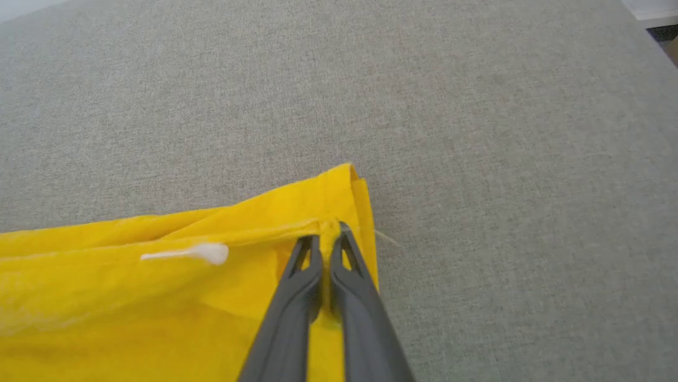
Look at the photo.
Could you tell me how far apart the spot at <220, 159> and the desk at <491, 123> really are?
Answer:
approx. 0.161 metres
What is the direct line distance between the spot at <366, 132> and the spot at <35, 202>?
Answer:
approx. 0.212 metres
I'm wondering how far the spot at <283, 56> is from the spot at <658, 101>.
Answer:
approx. 0.241 metres
What's the depth of the desk at <491, 123> in this frame?
Answer:
approx. 0.182 metres
What's the depth to the spot at <366, 132>?
Answer:
approx. 0.183 metres
distance camera the spot at <220, 159>
Answer:
approx. 0.182 metres
